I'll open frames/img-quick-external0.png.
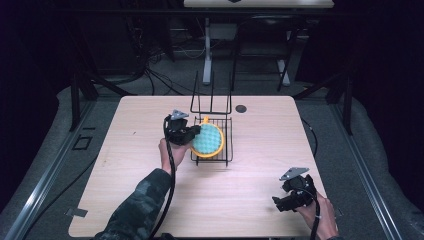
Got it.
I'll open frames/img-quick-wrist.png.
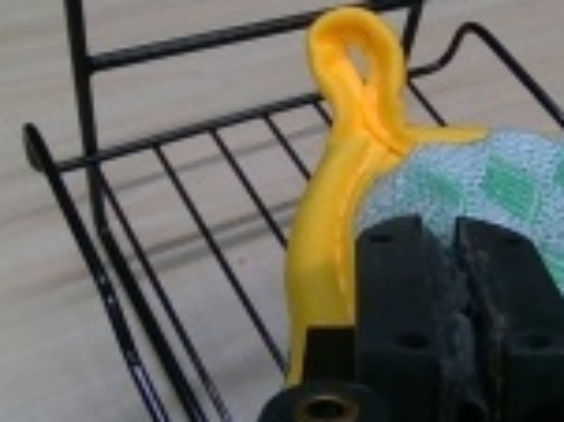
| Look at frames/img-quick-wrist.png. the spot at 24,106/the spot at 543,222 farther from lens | spot at 24,106 |
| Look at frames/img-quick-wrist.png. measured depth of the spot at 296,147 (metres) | 0.295 |
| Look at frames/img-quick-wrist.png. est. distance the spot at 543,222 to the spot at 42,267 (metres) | 0.163 |
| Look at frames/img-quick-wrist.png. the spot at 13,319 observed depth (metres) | 0.238 |
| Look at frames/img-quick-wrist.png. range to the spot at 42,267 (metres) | 0.251 |
